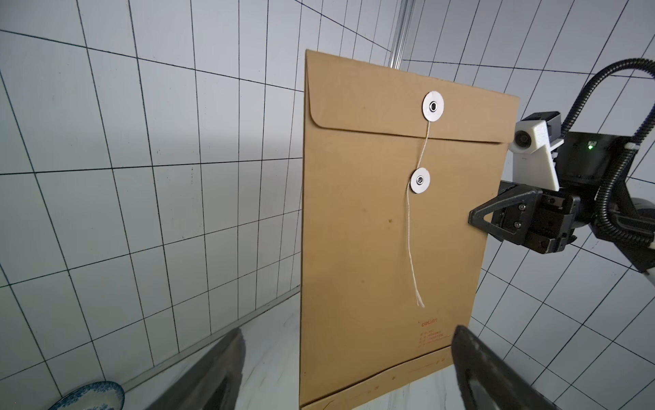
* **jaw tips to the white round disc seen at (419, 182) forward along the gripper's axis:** 148 mm
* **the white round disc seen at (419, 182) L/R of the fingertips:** right
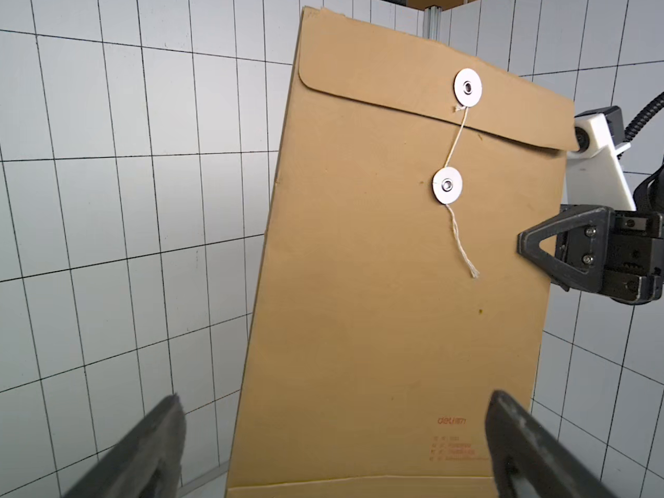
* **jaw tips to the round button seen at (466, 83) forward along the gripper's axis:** 195 mm
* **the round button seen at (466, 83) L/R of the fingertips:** right
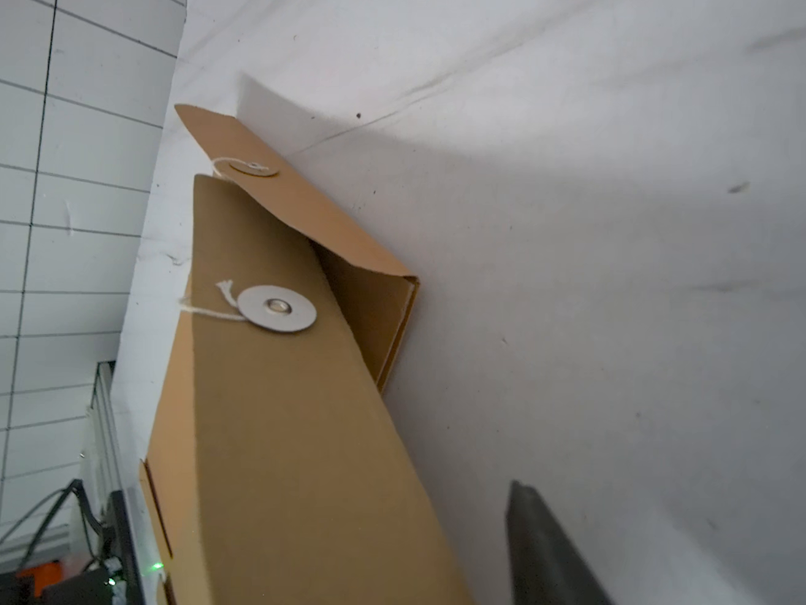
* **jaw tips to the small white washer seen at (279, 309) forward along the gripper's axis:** 57 mm
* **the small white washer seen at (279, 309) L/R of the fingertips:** left
